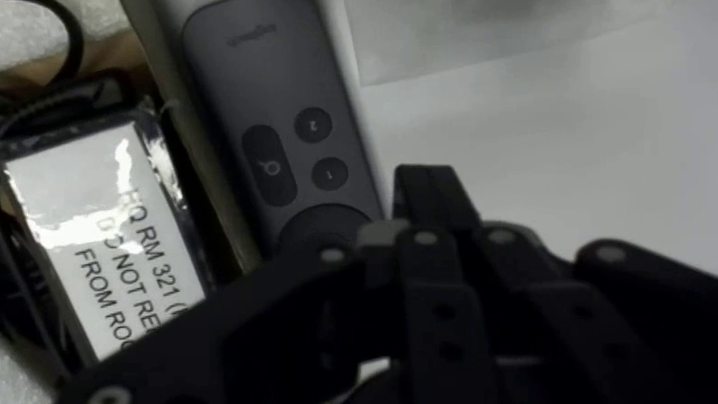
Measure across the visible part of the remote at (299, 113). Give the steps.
Physical span ~ 4.4 cm
Edges: (226, 137), (350, 98)
Span in the image = sqrt((350 - 226)**2 + (137 - 98)**2) = 130 px
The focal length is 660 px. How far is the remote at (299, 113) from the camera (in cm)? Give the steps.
Distance = focal length * physical span / span in the image = 660 * 4.4 / 130 = 22.3 cm
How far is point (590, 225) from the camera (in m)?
0.255
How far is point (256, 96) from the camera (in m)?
0.222
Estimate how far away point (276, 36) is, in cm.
21.5
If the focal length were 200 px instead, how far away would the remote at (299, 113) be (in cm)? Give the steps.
Distance = focal length * physical span / span in the image = 200 * 4.4 / 130 = 6.8 cm
